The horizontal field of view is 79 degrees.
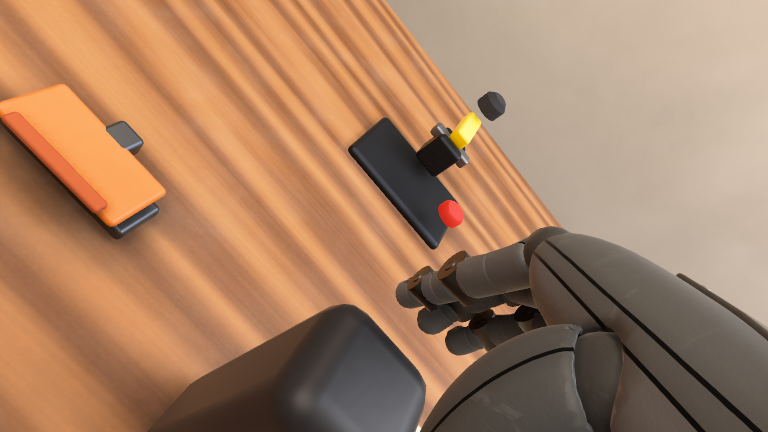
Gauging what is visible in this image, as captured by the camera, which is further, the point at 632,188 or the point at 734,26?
the point at 632,188

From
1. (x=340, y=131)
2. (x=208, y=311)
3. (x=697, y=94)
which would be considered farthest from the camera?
(x=697, y=94)

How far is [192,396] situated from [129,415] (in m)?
0.044

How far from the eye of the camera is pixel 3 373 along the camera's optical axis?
0.198 metres

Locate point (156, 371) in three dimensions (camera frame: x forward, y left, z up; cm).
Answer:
(23.8, 11.7, -8.0)

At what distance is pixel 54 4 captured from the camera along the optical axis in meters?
0.294

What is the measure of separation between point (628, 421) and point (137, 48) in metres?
0.360

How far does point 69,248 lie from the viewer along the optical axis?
23.7 cm

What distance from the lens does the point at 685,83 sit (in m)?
0.950

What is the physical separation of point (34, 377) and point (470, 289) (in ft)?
0.644

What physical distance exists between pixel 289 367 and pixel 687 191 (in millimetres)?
1160

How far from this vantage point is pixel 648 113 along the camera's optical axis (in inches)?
39.49

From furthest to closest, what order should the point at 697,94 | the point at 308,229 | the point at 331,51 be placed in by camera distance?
the point at 697,94, the point at 331,51, the point at 308,229

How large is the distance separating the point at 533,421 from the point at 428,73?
0.611 meters

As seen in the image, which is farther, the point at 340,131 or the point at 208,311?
the point at 340,131

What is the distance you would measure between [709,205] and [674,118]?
0.739ft

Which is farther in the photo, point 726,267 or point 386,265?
point 726,267

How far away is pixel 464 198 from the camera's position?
546 millimetres

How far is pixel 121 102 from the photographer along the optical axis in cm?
29.5

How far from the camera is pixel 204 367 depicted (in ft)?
0.839

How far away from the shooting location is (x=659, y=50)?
93.9 centimetres

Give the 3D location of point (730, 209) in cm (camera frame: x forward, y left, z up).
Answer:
(103.6, -77.2, 1.4)

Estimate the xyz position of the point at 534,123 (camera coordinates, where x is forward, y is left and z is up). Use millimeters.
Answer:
(1106, -358, 220)
